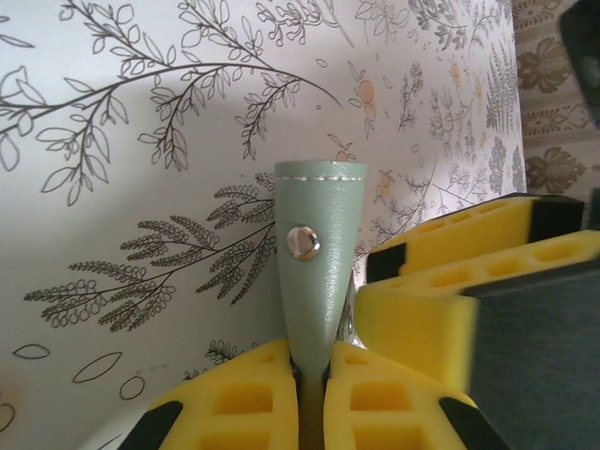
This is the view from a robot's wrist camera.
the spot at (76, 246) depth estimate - 9 centimetres.
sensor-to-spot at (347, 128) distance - 17 centimetres.
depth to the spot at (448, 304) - 8 centimetres.
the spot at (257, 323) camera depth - 13 centimetres.
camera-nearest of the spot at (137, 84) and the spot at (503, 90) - The spot at (137, 84).
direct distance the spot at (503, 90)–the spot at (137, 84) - 41 centimetres.
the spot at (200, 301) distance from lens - 11 centimetres.
